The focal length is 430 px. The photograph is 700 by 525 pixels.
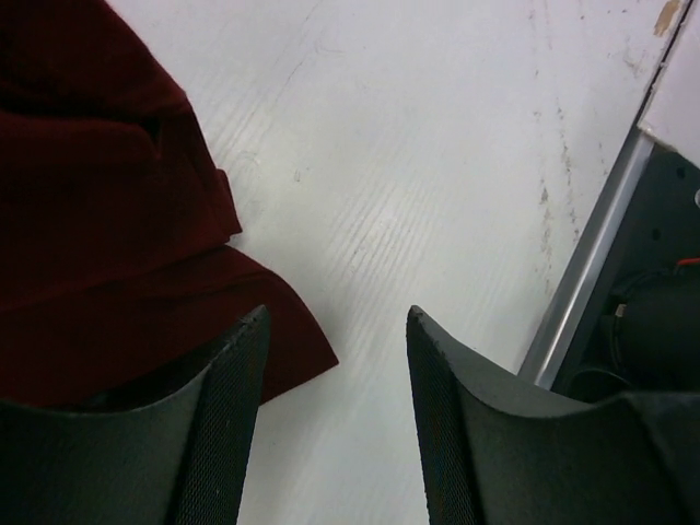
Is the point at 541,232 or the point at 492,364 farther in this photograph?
the point at 541,232

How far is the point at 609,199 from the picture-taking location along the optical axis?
23.8 cm

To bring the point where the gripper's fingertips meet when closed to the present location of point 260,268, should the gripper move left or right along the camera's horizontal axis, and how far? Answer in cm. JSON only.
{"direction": "left", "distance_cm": 3.3}

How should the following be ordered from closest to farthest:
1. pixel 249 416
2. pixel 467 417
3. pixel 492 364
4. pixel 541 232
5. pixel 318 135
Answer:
pixel 467 417 → pixel 492 364 → pixel 249 416 → pixel 318 135 → pixel 541 232

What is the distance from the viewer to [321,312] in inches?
7.62

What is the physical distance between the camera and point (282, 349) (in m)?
0.18

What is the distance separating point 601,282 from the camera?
0.23m

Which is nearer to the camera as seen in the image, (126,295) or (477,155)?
(126,295)

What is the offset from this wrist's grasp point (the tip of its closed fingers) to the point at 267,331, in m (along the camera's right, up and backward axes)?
(-0.023, 0.001, -0.001)

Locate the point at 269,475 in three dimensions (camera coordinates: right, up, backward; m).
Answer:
(-0.038, -0.091, -0.185)

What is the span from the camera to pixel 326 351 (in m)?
0.19

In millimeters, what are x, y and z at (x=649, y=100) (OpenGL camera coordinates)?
(171, 97, -247)

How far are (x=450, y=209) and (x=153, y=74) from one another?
14.3 centimetres

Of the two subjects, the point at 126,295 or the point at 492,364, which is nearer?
the point at 492,364

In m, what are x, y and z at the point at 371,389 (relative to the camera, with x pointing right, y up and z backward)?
(0.007, -0.058, -0.198)

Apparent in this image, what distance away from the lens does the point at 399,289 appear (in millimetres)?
204

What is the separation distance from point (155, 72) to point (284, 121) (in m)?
0.06

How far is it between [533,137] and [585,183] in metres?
0.04

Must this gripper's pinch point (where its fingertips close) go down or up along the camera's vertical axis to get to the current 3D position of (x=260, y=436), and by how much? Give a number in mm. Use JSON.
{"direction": "down", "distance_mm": 50}

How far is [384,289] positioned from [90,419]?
15.9 cm

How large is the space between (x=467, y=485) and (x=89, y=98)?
17.9cm

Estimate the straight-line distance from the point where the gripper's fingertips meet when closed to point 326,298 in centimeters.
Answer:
4.8

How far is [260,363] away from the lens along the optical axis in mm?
138

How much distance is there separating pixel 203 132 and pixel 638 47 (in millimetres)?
249

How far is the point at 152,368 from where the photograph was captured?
170 millimetres

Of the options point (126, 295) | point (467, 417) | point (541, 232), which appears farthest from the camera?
point (541, 232)

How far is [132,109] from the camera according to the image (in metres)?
0.16
